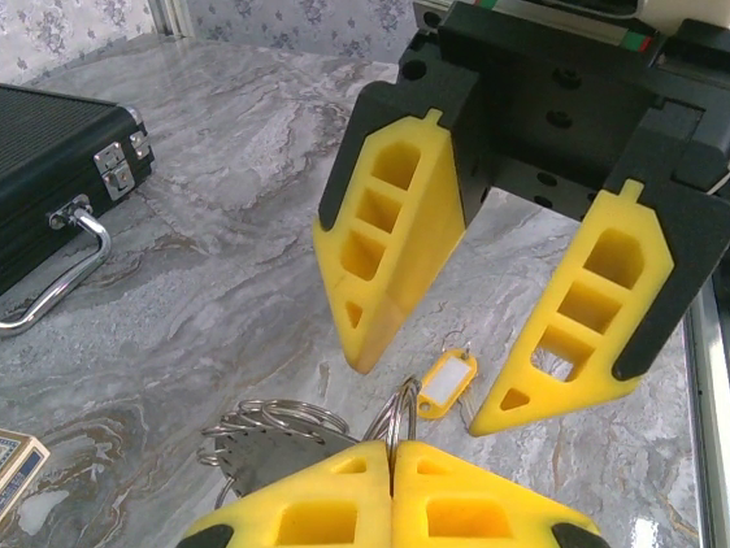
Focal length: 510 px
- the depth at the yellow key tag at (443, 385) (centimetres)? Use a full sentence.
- The distance from the camera to the yellow key tag at (443, 385) is 28.2 centimetres.
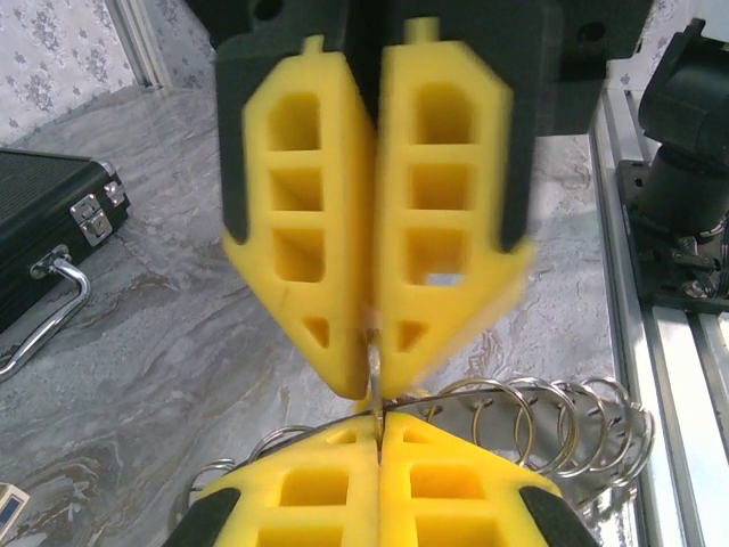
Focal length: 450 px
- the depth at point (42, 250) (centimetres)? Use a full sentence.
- The distance from the camera to point (42, 250) is 34.6 centimetres.
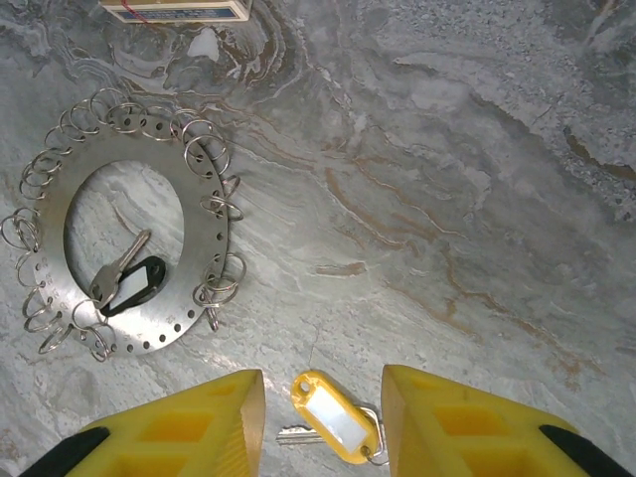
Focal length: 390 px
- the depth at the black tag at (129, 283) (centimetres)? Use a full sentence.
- The distance from the camera to the black tag at (129, 283) is 22.2 centimetres.
